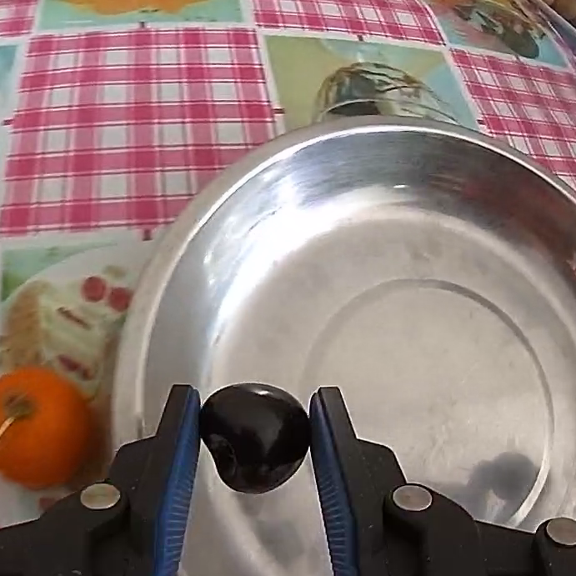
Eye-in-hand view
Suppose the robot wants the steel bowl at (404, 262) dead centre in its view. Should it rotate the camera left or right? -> right
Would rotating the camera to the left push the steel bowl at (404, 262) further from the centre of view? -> yes
